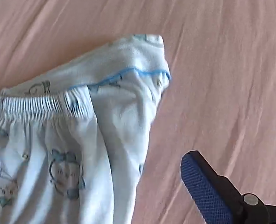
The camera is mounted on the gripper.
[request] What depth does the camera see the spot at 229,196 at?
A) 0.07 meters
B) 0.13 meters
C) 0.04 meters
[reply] A)
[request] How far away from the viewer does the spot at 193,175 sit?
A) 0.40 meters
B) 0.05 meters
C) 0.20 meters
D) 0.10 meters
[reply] D)
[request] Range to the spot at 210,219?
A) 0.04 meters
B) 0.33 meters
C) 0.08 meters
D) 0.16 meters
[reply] C)
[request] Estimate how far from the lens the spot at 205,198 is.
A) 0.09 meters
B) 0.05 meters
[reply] A)
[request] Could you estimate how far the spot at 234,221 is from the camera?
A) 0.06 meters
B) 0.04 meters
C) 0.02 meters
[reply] A)
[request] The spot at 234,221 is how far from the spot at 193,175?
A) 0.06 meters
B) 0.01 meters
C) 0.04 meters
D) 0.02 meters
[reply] C)
